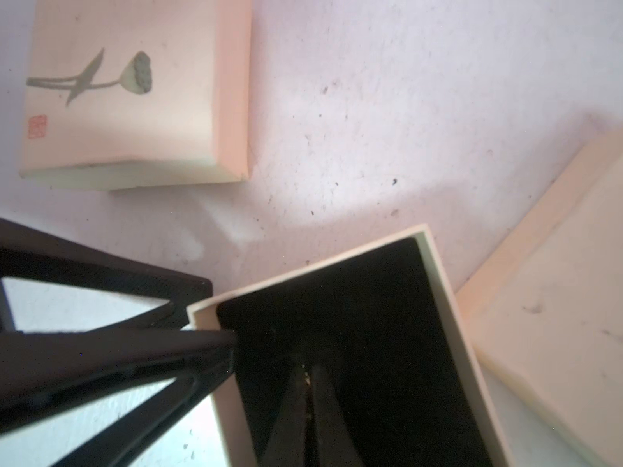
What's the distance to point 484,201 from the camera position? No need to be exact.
11cm or so.
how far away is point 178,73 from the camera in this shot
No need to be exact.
10cm.
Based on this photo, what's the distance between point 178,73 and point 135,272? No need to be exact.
7cm or so.
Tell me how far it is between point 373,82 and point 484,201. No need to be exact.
Straight line: 7cm.
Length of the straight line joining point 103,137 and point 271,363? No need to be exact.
Roughly 11cm in a straight line.
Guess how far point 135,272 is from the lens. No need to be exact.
Depth: 9cm.
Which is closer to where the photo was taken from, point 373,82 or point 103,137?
Point 103,137 is the nearer one.
